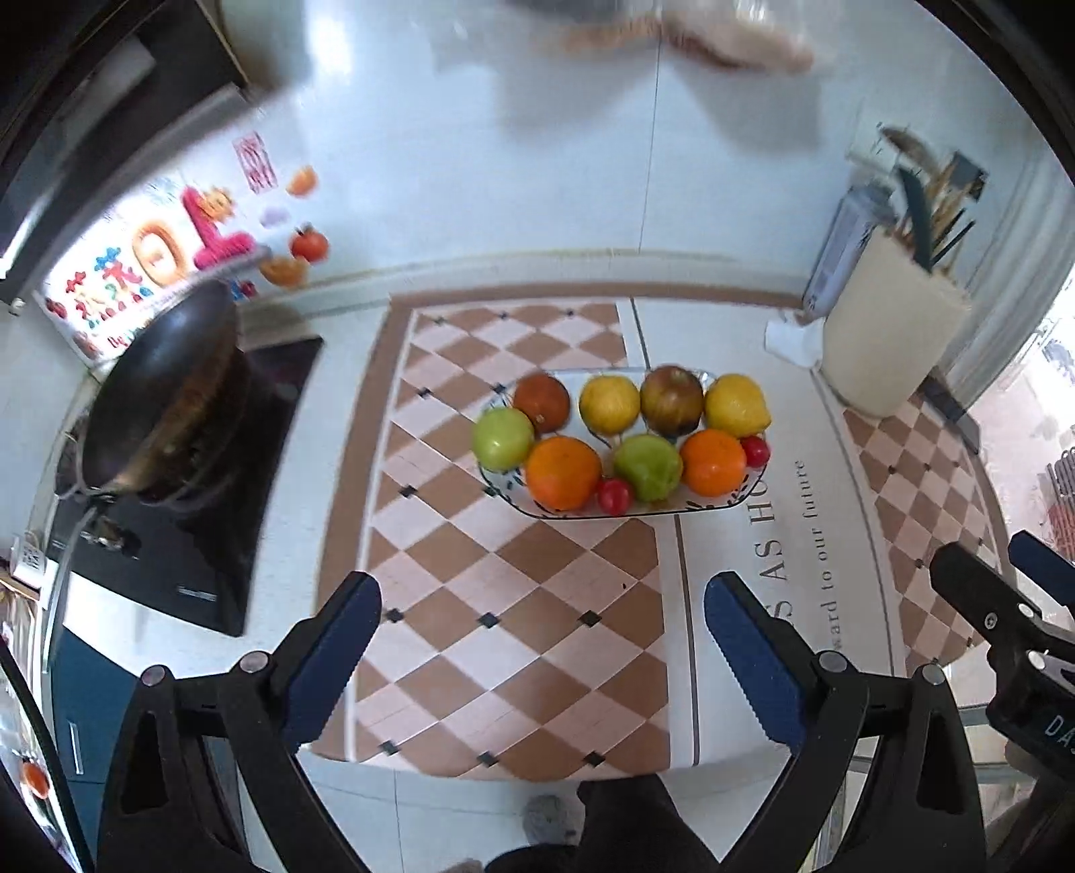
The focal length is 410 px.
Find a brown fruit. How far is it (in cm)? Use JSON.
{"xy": [541, 402], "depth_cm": 36.1}
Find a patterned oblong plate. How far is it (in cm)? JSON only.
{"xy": [740, 498], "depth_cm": 33.5}
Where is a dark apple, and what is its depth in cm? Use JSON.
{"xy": [672, 400], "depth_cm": 35.1}
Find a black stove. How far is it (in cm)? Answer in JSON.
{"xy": [195, 558], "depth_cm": 34.4}
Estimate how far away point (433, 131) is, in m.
0.336
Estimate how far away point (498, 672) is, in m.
0.299
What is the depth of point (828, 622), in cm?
29.4
